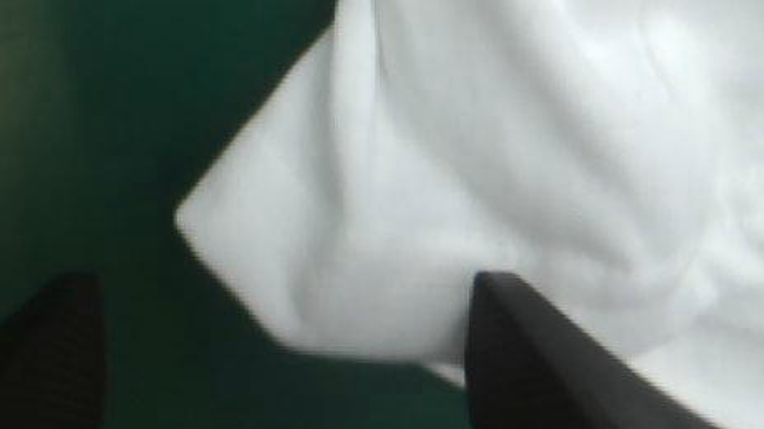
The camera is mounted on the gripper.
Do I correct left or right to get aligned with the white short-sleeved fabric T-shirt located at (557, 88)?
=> right
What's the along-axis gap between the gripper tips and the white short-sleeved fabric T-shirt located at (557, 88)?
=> 1.2 cm
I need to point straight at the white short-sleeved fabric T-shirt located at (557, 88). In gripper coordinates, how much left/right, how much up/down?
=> right 3.9 cm; up 3.3 cm
